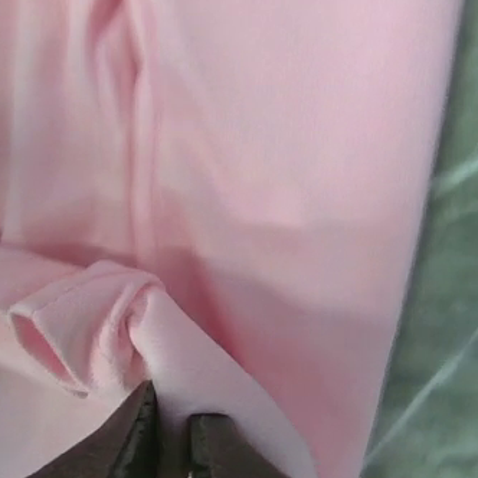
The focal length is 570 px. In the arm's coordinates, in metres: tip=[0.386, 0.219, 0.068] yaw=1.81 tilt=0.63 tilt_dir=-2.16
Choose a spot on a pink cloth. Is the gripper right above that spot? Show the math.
Pink cloth: pixel (127, 182)
Where the gripper would land: (226, 342)
Error right in the image ≈ -0.036 m
Error up in the image ≈ 0.046 m
Image right, in the arm's axes = (cos(yaw), sin(yaw)) = (cos(1.81), sin(1.81)) = (-0.237, 0.972)
Image up, in the arm's axes = (-sin(yaw), cos(yaw)) = (-0.972, -0.237)
Move = error right × image right + error up × image up = -0.036 × (-0.237, 0.972) + 0.046 × (-0.972, -0.237) = (-0.036, -0.046) m
Goal = tip + move = (0.386, 0.219) + (-0.036, -0.046) = (0.350, 0.173) m
Length of the move = √((-0.036)² + (-0.046)²) = 0.058 m
Lined up (within 0.02 m)? 0.058 ≥ 0.02, so no
